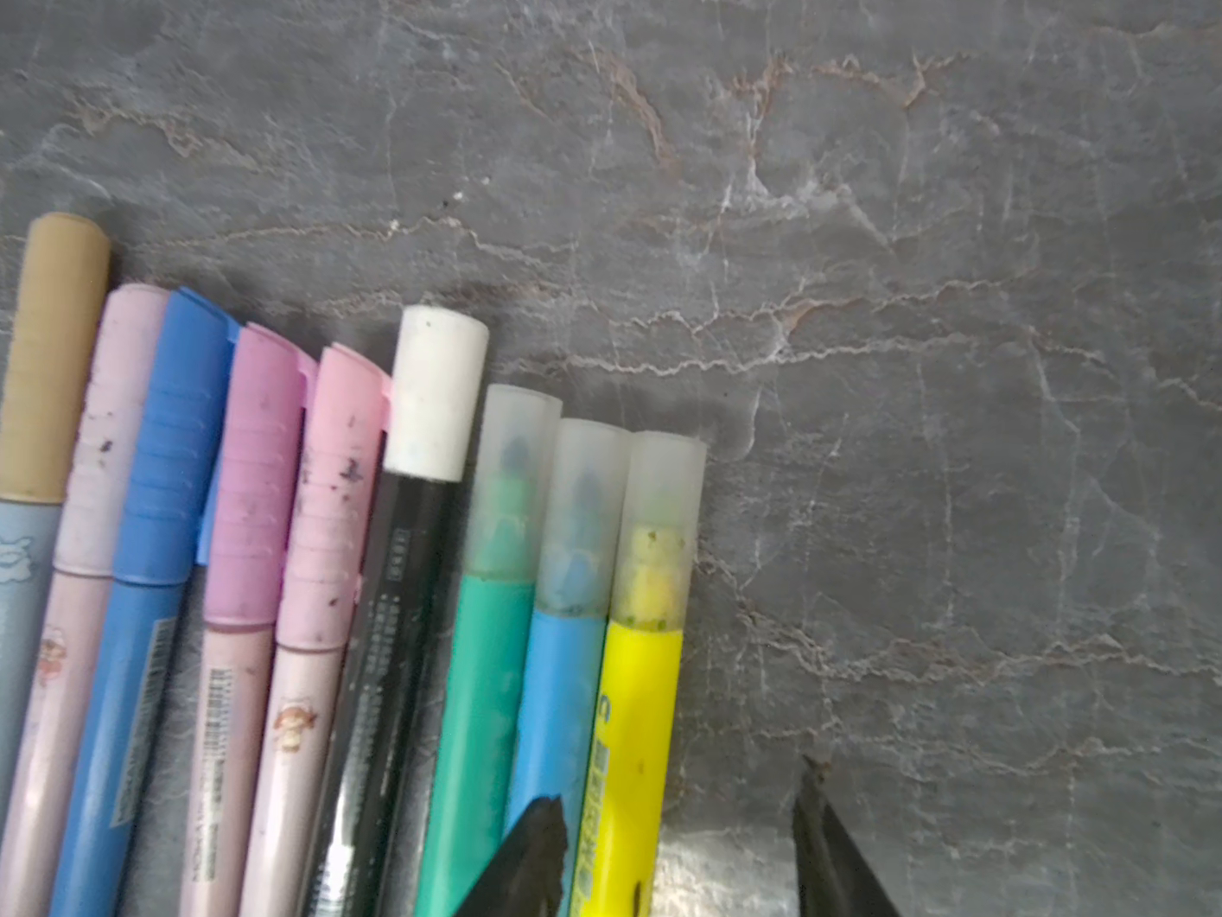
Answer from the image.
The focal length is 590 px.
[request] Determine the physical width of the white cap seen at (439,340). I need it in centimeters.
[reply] Approx. 1.6 centimetres.
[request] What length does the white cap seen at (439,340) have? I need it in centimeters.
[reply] Approx. 3.1 centimetres.
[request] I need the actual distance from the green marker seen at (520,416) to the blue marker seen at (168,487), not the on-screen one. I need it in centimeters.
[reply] Approx. 7.6 centimetres.
